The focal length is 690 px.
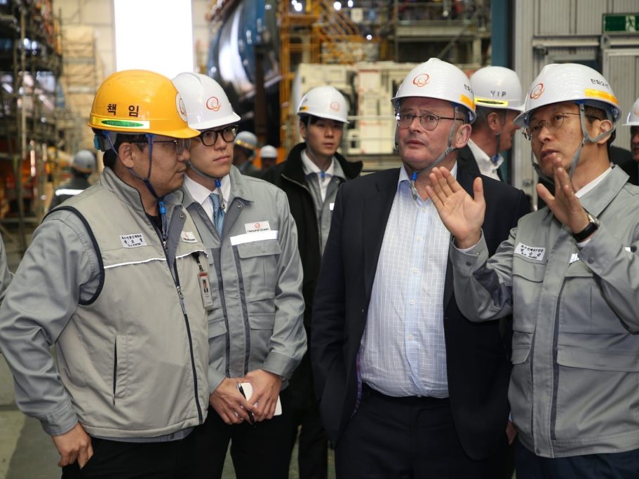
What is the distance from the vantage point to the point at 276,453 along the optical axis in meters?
3.03

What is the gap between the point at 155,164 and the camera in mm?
2492

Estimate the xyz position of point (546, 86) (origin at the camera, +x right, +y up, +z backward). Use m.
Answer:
(0.80, 0.54, -2.43)

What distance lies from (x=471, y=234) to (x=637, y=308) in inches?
22.3

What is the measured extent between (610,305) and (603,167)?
1.81 feet

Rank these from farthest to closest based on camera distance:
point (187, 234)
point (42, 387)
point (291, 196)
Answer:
point (291, 196)
point (187, 234)
point (42, 387)

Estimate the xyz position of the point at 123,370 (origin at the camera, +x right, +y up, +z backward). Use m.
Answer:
(-0.65, -0.44, -2.29)

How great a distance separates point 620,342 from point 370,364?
0.91m

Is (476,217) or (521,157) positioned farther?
(521,157)

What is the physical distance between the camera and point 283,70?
17213mm

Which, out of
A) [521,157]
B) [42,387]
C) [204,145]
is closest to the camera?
[42,387]

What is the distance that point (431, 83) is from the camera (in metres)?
2.73

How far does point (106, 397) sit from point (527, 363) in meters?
1.42

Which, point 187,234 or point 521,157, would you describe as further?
point 521,157

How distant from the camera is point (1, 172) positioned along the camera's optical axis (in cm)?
1995

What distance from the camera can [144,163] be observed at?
8.13 ft

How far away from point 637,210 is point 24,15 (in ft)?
50.3

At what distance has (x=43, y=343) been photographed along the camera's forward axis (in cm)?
223

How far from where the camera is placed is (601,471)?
2.19 m

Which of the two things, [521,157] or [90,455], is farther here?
[521,157]

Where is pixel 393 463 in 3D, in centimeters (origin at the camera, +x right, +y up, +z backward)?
(28, -84, -258)

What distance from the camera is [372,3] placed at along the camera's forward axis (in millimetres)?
17009

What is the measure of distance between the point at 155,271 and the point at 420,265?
3.24 feet
